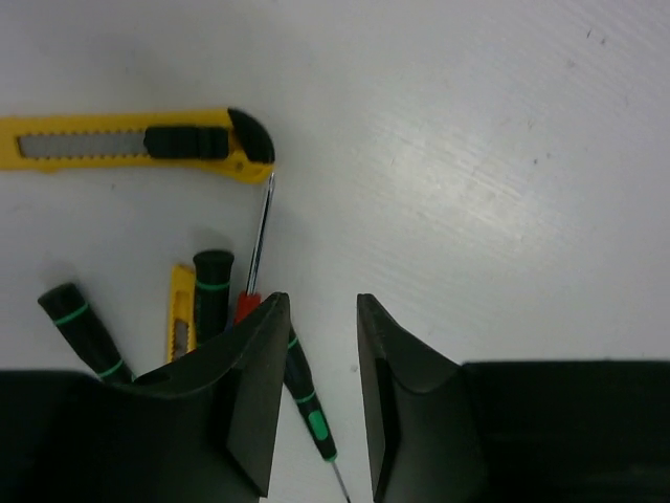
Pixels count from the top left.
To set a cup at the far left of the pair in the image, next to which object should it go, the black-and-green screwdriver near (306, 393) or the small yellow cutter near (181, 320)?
The small yellow cutter
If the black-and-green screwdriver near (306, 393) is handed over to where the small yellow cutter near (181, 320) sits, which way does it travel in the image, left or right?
Left
